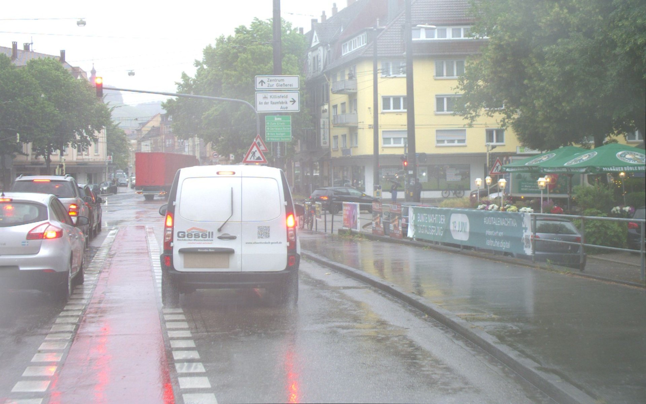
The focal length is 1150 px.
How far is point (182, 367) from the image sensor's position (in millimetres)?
13754

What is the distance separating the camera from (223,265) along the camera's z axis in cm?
1383

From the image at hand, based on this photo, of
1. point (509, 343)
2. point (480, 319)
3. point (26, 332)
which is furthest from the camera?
point (26, 332)

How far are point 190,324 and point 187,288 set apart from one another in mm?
425

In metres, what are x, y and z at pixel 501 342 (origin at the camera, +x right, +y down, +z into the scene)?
(1.66, 1.32, 10.60)

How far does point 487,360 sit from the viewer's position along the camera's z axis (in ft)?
33.3

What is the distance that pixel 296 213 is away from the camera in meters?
13.9

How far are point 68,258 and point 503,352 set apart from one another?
661 cm

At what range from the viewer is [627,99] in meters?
24.4

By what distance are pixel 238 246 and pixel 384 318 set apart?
1.99 meters

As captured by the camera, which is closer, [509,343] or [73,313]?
[509,343]

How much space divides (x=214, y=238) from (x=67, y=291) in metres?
2.32

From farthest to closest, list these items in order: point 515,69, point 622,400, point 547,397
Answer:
point 515,69 > point 547,397 > point 622,400

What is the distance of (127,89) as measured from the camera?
48.1m

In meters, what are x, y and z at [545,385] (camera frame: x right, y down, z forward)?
(1.67, 1.38, 8.56)

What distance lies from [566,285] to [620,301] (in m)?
2.25

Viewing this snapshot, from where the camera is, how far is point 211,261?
45.3 feet

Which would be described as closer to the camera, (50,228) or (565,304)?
(565,304)

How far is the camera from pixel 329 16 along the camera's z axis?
45.3 m

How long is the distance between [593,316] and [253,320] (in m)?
4.03

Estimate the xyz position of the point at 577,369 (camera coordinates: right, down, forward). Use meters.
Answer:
(1.97, 1.31, 8.83)

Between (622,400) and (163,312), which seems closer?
(622,400)

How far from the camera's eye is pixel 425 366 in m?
9.65
